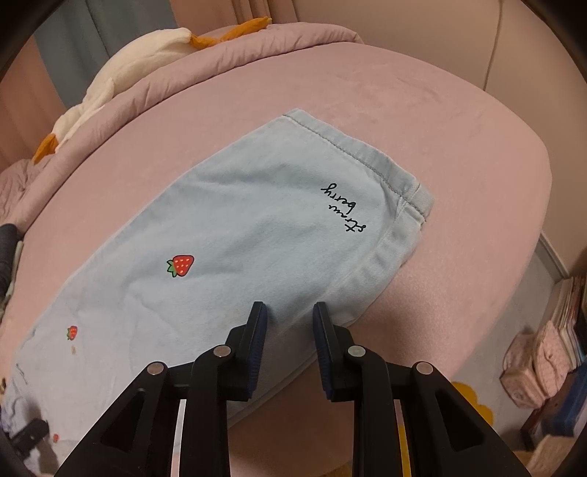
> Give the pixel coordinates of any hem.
(367, 158)
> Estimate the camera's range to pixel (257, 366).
8.2 centimetres
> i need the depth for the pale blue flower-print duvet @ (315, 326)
not in frame
